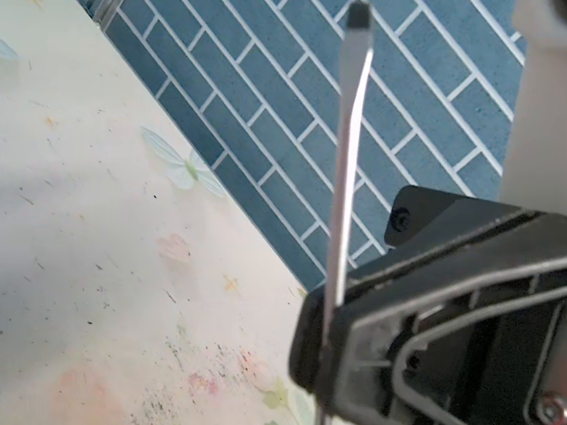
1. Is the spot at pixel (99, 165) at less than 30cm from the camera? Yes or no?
No.
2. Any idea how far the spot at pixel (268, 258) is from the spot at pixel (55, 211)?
roughly 24.4cm
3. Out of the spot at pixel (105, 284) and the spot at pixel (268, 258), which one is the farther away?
Farther: the spot at pixel (268, 258)
